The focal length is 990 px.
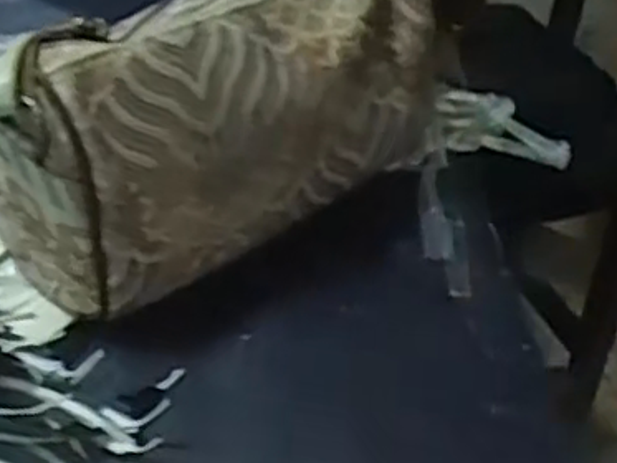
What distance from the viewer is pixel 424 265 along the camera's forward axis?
0.525 metres

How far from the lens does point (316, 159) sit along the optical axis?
0.485 m

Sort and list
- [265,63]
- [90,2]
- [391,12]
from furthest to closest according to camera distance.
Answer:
[90,2] > [391,12] > [265,63]

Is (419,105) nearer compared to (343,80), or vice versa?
(343,80)

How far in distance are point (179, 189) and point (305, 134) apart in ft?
0.239

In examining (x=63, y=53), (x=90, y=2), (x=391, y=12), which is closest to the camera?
(x=63, y=53)

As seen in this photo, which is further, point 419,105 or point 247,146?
point 419,105

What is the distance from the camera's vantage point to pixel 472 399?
0.459 meters

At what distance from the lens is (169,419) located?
16.78 inches

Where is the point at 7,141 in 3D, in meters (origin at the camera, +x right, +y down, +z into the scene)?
(-0.127, -0.038, 0.411)

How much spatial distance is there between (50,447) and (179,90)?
0.160 meters

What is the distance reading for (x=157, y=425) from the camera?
1.393ft

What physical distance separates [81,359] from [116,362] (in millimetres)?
17

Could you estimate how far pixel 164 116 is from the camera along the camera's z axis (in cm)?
42.0

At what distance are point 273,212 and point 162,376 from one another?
96mm

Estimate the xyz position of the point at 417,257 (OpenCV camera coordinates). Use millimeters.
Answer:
(57, 13, 526)

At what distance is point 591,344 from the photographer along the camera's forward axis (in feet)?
4.103

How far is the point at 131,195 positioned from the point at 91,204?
0.057ft

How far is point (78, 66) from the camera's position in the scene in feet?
1.308

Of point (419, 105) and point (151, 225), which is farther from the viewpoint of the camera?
point (419, 105)

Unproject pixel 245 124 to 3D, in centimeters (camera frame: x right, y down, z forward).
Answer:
(-2.8, -4.8, 44.4)

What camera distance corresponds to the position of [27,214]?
434 millimetres

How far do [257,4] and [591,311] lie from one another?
2.858 ft
